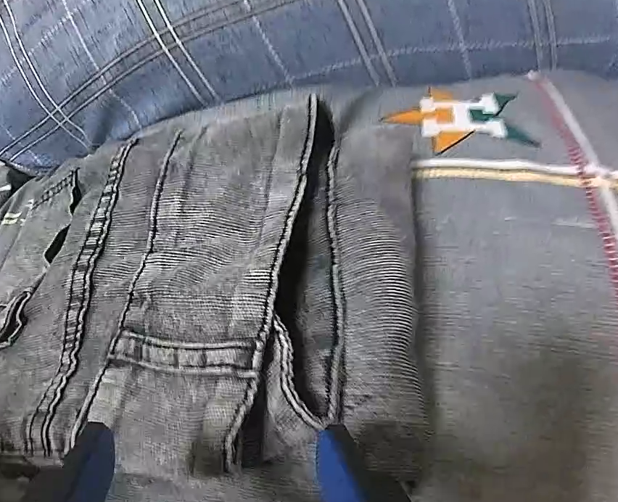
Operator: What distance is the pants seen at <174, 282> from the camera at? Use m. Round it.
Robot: The camera is 0.19 metres from the pants seen at <174, 282>.
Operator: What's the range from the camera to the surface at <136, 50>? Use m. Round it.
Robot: Approximately 0.38 metres.
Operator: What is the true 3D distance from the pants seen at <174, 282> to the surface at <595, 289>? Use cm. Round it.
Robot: 20 centimetres or so.
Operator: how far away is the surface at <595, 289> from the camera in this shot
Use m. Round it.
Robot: I'd estimate 0.19 metres.
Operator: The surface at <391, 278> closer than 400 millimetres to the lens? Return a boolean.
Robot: True
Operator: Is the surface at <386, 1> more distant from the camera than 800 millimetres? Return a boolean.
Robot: False
